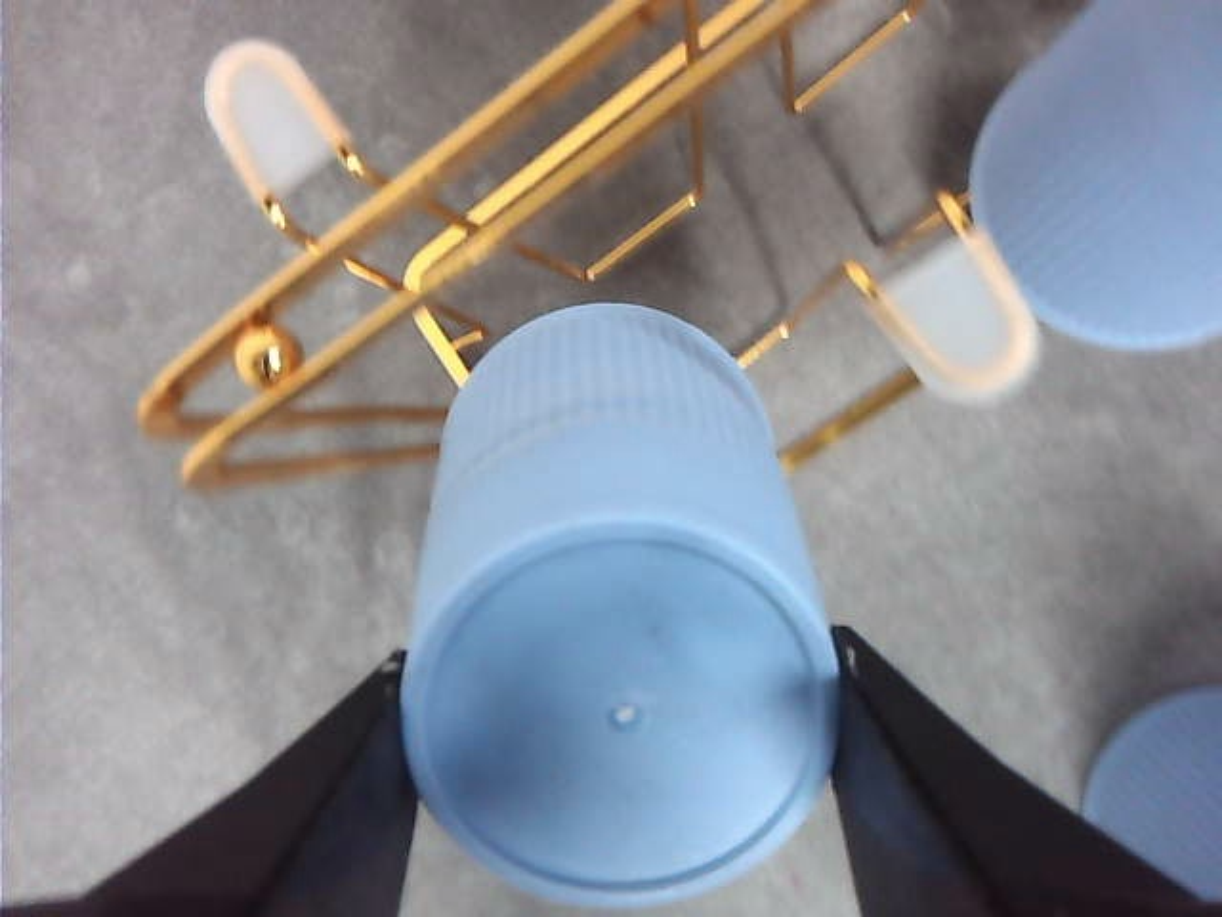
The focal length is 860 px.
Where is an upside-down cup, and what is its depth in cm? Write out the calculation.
Position in the image: (621, 698)
Edge pixels: (417, 605), (821, 605)
Size in the image = 821 - 417 = 404 px
Physical size ≈ 4.9 cm
Distance = focal length * physical size / size in the image = 860 * 4.9 / 404 = 10.4 cm
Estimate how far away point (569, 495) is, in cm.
10.4
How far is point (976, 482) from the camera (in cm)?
27.8
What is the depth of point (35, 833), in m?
0.345
